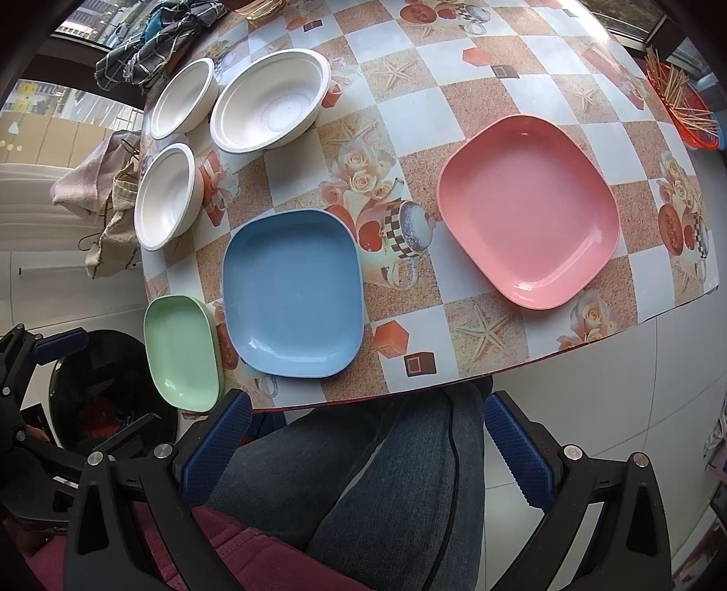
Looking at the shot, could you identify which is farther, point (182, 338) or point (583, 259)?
point (182, 338)

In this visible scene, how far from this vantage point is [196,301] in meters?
0.215

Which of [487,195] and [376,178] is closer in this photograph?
[487,195]

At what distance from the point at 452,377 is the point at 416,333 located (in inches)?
1.59

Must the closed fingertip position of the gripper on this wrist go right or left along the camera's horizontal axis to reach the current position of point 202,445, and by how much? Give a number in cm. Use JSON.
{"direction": "left", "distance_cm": 4.9}

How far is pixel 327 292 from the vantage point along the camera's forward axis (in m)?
0.205

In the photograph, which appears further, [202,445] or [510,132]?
[510,132]

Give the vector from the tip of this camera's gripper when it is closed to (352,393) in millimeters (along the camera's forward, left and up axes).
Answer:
(77, 11, -27)

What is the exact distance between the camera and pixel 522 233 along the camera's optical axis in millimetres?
144

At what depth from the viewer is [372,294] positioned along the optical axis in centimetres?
19.4

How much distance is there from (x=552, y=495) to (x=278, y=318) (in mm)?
210

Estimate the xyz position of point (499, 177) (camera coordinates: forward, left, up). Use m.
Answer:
(0.142, -0.081, 0.080)

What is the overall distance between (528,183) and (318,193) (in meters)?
0.144

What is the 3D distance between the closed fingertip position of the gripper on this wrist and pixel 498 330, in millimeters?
100

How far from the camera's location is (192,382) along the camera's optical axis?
24.9 centimetres

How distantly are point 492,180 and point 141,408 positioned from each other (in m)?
0.972

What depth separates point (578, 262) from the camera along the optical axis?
14.2 cm

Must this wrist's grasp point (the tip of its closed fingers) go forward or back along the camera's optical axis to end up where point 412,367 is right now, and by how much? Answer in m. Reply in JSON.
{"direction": "forward", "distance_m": 0.063}

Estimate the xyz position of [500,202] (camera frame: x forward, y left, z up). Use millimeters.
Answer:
(144, -80, 64)

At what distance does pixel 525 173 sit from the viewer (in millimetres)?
137

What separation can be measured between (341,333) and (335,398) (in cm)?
5.3

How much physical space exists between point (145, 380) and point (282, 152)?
0.850 metres

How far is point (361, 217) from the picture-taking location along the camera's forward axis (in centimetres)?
18.6

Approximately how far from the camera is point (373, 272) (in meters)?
0.191

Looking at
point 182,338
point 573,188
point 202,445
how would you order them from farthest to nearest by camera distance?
point 182,338 > point 573,188 > point 202,445

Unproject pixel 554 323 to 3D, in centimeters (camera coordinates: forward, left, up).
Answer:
(15.9, -12.8, -0.9)

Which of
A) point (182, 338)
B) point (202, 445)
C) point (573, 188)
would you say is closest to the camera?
point (202, 445)
